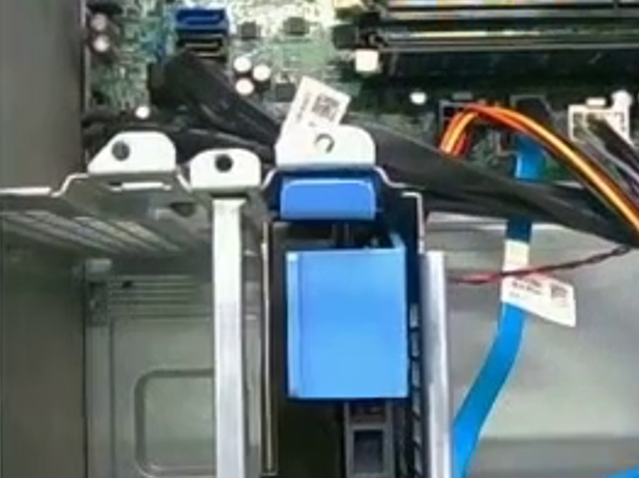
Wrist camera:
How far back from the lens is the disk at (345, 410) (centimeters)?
Looks like 17 centimeters.
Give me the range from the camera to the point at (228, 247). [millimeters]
I'd estimate 173 millimeters.
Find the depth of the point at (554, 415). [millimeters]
Close to 324 millimeters.
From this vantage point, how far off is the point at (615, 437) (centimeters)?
Close to 32 centimeters.
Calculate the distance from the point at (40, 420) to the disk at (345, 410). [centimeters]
I get 12 centimeters.
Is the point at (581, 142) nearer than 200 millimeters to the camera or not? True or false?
False
